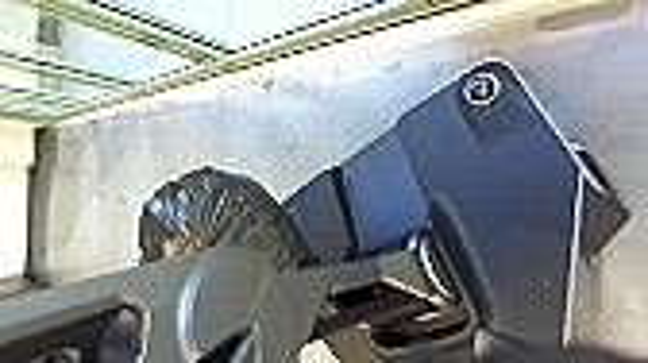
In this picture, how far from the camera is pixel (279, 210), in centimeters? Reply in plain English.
The camera is 57.7 cm from pixel (279, 210).
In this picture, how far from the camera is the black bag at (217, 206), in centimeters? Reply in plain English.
The camera is 54.8 cm from the black bag at (217, 206).
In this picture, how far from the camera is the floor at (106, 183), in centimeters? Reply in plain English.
The camera is 252.9 cm from the floor at (106, 183).
